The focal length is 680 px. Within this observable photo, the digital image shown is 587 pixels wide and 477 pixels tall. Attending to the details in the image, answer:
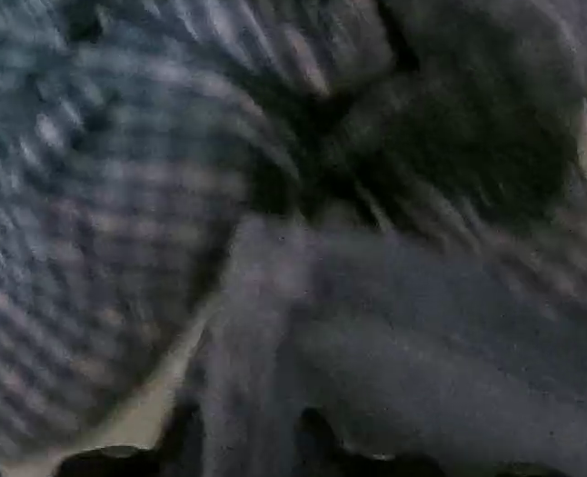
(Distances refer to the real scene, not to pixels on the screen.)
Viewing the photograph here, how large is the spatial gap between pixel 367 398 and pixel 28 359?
0.102m

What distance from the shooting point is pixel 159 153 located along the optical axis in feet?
0.659

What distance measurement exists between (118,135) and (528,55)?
0.399ft

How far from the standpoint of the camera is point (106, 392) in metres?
0.191

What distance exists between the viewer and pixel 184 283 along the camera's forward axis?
204 millimetres

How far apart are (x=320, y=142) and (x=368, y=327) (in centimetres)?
5.9

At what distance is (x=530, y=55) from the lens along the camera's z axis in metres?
0.161

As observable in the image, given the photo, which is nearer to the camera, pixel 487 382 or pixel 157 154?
pixel 487 382

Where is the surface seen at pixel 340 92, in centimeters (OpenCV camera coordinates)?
(1.3, -4.0, 18.5)

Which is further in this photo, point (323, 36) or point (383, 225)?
point (383, 225)

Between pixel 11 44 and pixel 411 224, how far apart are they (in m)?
0.130

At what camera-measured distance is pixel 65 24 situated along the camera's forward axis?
17.5 centimetres

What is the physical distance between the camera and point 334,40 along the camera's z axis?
17.4 cm

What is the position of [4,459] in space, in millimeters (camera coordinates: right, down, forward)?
(-87, 67, 187)

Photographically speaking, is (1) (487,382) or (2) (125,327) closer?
(1) (487,382)

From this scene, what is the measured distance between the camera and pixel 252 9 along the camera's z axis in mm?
182

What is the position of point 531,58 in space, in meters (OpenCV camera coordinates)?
(0.060, -0.046, 0.161)

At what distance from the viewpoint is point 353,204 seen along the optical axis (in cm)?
20.8

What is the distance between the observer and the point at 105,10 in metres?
0.182

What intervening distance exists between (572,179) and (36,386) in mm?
178

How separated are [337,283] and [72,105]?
0.302 feet
